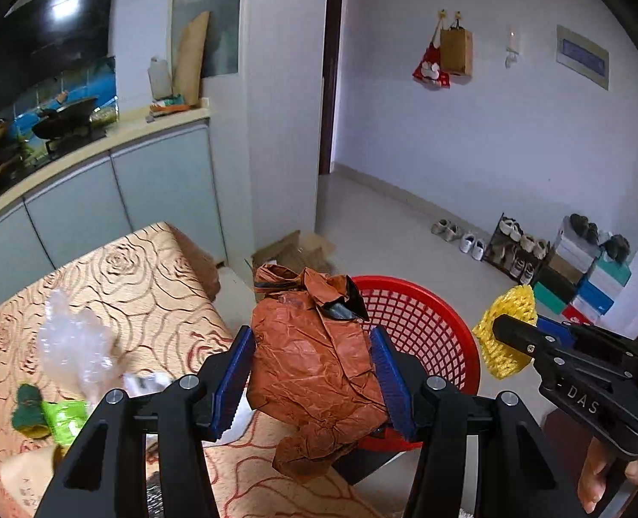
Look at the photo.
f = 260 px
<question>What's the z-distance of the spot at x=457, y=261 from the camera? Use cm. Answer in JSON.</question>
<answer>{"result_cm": 145.4}</answer>
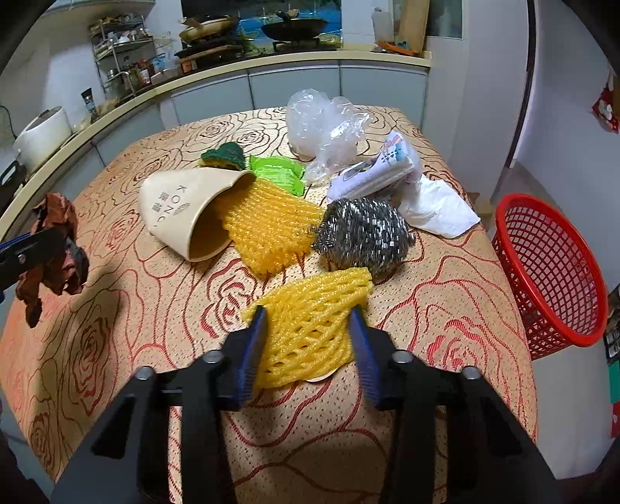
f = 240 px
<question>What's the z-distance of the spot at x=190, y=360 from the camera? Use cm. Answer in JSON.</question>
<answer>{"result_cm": 11.8}</answer>
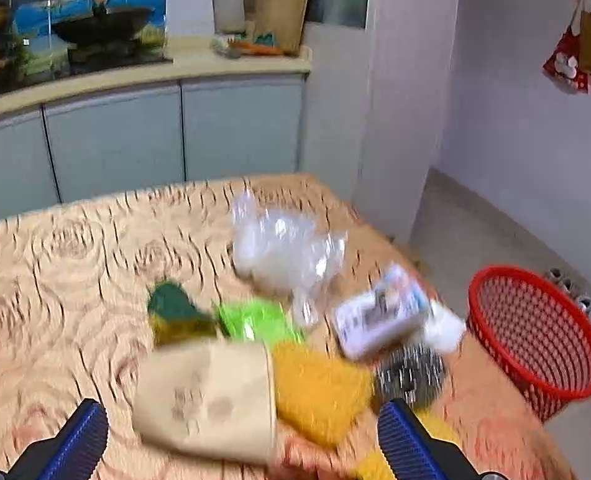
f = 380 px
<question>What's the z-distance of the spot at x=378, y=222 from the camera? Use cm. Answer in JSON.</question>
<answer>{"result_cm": 120.2}</answer>
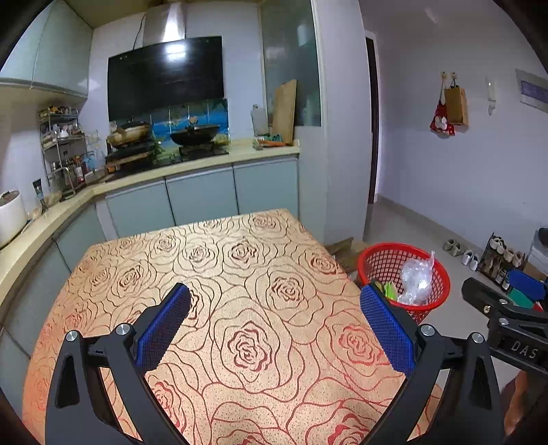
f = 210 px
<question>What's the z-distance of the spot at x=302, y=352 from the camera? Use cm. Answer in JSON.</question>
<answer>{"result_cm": 23.1}</answer>
